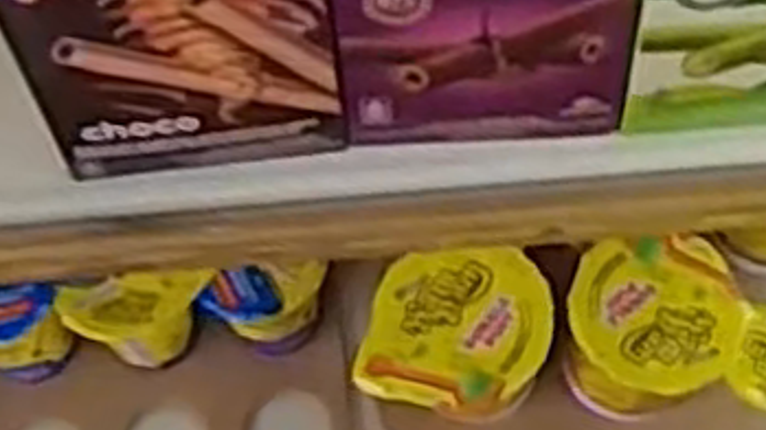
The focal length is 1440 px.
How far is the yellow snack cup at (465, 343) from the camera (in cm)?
63.1
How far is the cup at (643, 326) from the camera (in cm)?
64.4
